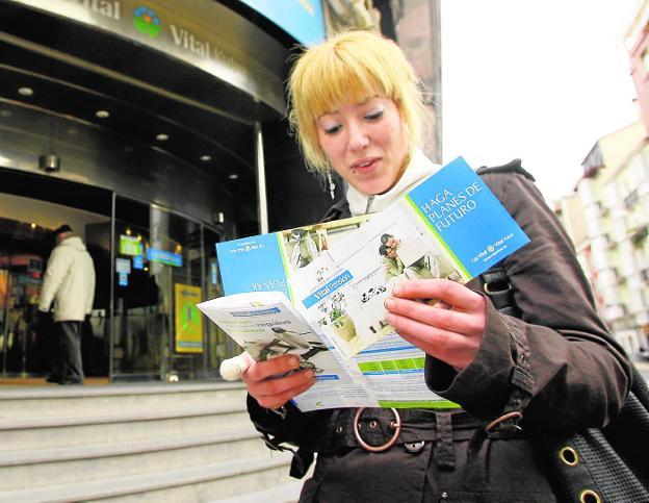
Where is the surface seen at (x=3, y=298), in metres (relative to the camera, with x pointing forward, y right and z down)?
(7.93, -5.10, 0.74)

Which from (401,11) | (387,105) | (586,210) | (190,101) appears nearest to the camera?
(387,105)

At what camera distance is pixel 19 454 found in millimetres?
2865

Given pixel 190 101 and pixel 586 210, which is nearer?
pixel 190 101

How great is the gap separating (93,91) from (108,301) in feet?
10.9

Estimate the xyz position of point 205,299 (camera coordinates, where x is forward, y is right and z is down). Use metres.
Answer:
(8.26, -1.97, 0.79)

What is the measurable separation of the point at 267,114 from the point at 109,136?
2355mm

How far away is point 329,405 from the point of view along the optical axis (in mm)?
1003

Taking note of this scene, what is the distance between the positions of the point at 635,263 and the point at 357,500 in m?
42.3

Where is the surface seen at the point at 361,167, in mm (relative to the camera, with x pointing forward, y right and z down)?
(1095, 81, -185)

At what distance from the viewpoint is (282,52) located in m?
6.21

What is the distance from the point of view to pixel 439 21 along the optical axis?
11.7 m

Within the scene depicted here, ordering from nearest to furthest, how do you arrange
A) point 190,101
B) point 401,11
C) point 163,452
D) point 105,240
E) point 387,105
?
point 387,105
point 163,452
point 190,101
point 105,240
point 401,11

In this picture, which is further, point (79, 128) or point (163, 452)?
point (79, 128)

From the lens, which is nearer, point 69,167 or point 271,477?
point 271,477

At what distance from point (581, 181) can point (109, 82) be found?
127 feet

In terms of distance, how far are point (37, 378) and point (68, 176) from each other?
3.57 meters

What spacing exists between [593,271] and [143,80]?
4007 cm

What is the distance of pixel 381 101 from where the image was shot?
3.53ft

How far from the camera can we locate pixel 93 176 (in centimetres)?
685

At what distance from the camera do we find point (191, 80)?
5.72 metres

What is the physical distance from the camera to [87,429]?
10.8 ft

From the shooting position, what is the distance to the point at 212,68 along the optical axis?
220 inches
